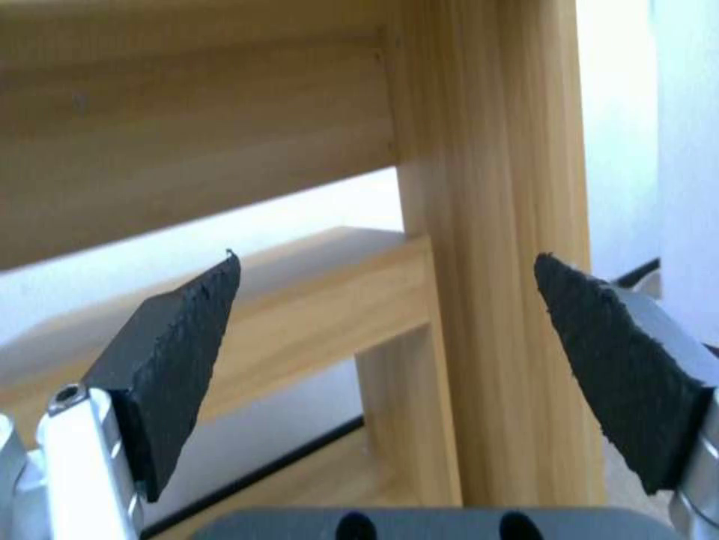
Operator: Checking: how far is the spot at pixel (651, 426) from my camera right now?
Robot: 7.9 cm from the camera.
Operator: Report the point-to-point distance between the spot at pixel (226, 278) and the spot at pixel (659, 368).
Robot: 11.5 cm or so.
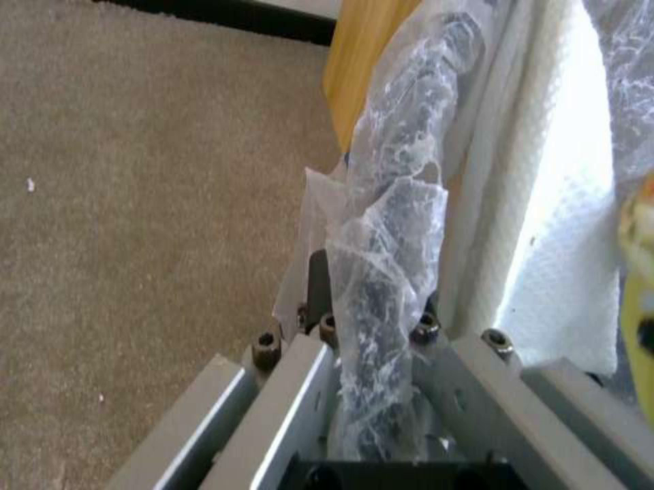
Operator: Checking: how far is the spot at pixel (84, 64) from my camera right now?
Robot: 45.6 cm from the camera.
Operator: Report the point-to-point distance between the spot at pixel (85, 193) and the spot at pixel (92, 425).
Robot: 19.6 cm or so.
